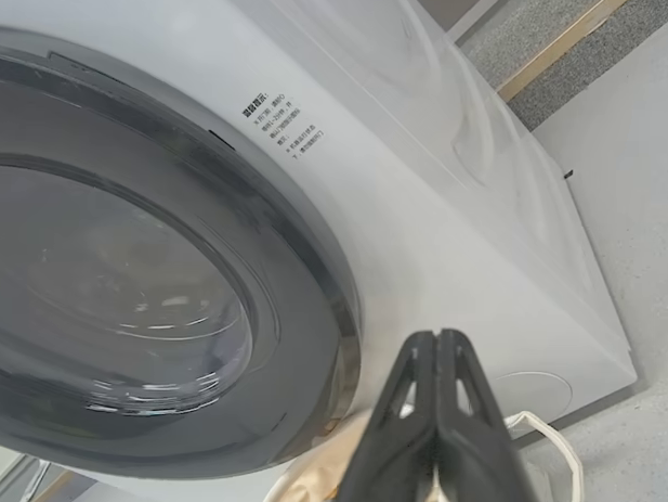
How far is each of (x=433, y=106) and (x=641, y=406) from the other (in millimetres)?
383

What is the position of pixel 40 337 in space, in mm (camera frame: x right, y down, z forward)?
(-280, 85, 571)

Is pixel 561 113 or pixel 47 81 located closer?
pixel 47 81

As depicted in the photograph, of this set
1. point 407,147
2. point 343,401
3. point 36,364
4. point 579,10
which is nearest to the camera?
point 407,147

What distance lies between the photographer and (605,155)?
0.810 m

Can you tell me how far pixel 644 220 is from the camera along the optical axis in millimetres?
662

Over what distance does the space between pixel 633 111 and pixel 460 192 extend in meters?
0.587

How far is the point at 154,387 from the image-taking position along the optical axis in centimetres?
59.0

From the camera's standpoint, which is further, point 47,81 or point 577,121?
point 577,121

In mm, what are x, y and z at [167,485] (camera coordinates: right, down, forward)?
(-210, 301, 722)

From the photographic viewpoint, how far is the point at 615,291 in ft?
2.071

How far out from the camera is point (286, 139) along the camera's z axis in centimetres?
37.9

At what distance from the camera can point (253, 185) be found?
1.157 feet

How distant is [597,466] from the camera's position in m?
0.523

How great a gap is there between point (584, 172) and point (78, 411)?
0.765 m

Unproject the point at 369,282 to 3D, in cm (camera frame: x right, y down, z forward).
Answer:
(3.0, 2.7, 45.3)

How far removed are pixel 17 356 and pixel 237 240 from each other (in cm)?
33.6

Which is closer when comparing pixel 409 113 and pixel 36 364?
pixel 409 113

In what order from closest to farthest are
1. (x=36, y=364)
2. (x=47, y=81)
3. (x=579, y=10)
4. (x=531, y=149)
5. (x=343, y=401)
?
(x=47, y=81)
(x=343, y=401)
(x=36, y=364)
(x=531, y=149)
(x=579, y=10)

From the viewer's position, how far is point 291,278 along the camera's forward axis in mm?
400

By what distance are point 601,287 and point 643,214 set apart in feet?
0.636

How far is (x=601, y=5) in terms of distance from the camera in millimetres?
883

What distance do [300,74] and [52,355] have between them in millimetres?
411
